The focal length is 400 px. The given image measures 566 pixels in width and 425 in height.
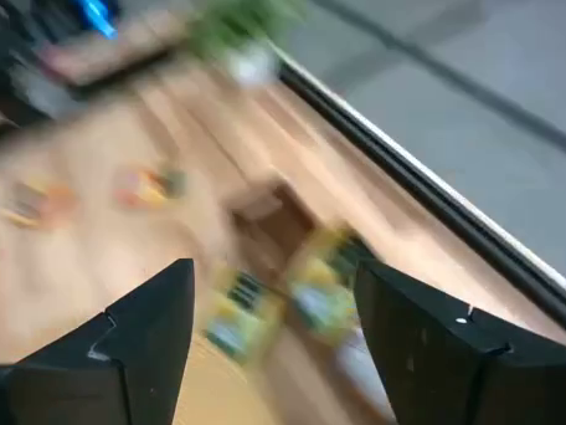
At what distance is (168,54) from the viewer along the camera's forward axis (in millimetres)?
687

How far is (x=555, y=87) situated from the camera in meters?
1.734

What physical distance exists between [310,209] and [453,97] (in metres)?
1.516

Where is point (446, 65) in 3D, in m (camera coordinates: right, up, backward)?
(0.725, 0.659, -1.868)

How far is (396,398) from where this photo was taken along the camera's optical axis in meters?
0.087

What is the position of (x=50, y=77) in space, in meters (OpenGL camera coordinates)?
(-0.385, 0.223, -0.630)

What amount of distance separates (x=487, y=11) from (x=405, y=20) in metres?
0.388

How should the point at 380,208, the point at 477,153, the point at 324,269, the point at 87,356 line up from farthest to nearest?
the point at 477,153
the point at 380,208
the point at 324,269
the point at 87,356

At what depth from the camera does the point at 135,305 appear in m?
0.075

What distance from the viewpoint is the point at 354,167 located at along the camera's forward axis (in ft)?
1.674

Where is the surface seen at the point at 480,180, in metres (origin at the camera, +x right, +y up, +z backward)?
(0.700, 0.113, -1.498)

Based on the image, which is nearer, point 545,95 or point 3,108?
point 3,108

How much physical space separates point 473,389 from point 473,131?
1.758 meters

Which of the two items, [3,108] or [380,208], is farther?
[3,108]

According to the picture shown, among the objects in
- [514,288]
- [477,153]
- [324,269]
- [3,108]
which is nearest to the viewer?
[324,269]

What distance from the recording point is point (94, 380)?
0.159 feet

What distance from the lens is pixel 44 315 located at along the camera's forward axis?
425mm

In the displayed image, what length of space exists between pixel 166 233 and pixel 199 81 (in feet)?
0.973

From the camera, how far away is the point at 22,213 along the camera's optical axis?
1.691 ft

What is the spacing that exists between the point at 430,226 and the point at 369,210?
66mm

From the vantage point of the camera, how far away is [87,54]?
706 mm

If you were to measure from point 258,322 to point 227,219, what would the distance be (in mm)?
135

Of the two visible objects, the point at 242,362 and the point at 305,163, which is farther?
the point at 305,163
